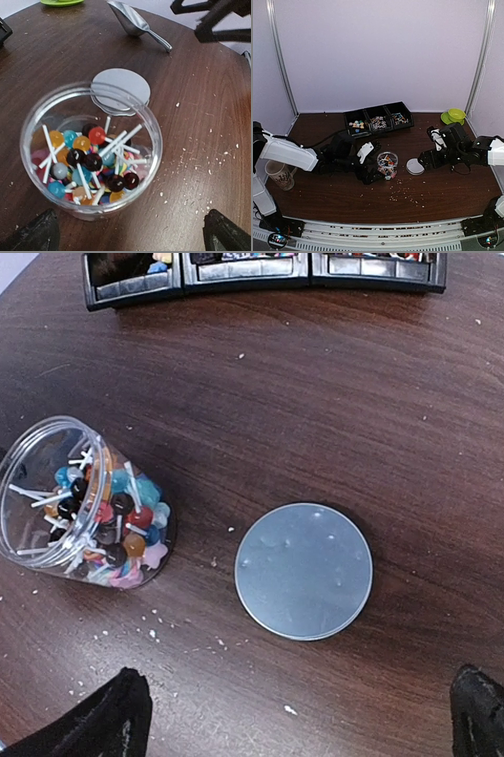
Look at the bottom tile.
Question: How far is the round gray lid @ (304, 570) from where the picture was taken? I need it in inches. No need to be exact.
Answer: around 8 in

